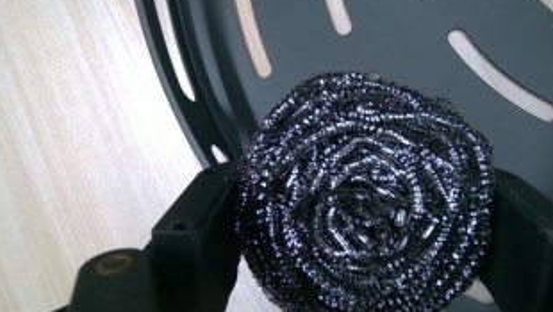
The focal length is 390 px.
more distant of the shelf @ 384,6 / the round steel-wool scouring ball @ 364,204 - the shelf
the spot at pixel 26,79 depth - 204 mm
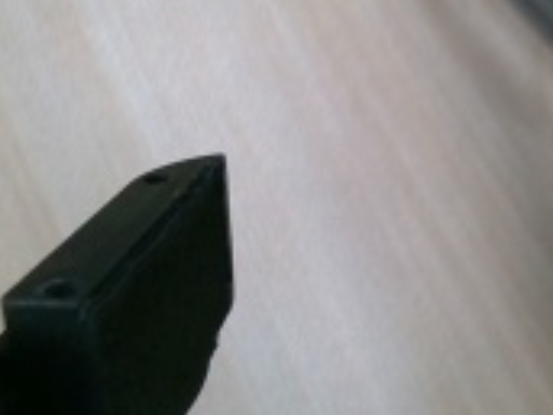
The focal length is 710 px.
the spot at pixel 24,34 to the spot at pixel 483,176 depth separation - 39 mm
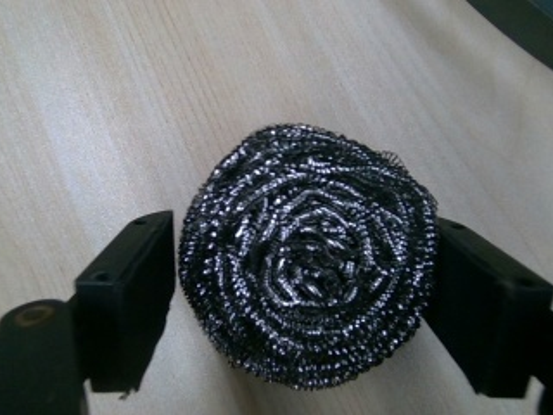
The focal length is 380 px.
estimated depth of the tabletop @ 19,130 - 117 mm
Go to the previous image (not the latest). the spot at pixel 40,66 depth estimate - 206 mm
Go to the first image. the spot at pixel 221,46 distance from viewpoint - 181 mm
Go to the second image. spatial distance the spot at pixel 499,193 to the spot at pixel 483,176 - 6 mm
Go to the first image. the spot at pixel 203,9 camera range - 183 mm
